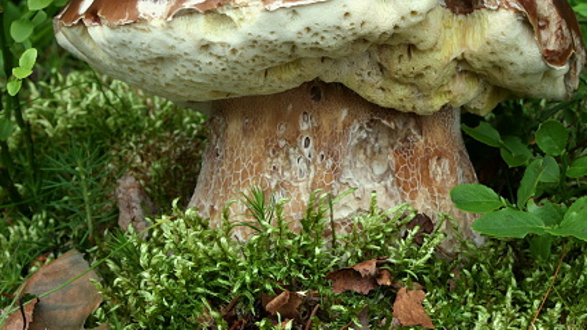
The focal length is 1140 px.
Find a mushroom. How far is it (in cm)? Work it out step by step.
Pixel: (331, 55)
Edges: (59, 43), (578, 67)
Span in the image = √((578 - 59)² + (67 - 43)²) = 520 px
True span ≈ 17.5 cm
Depth = focal length · true span / span in the image = 1140 · 17.5 / 520 = 38.4 cm
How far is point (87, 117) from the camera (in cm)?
53.4
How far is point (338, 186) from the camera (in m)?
0.41
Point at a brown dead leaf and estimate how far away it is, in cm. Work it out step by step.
Pixel: (360, 277)
Edges: (331, 282), (388, 271)
Span in the image = √((388 - 331)² + (282 - 271)²) = 58 px
True span ≈ 2.0 cm
Depth = focal length · true span / span in the image = 1140 · 2.0 / 58 = 39.3 cm
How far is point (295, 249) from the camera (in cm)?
38.8
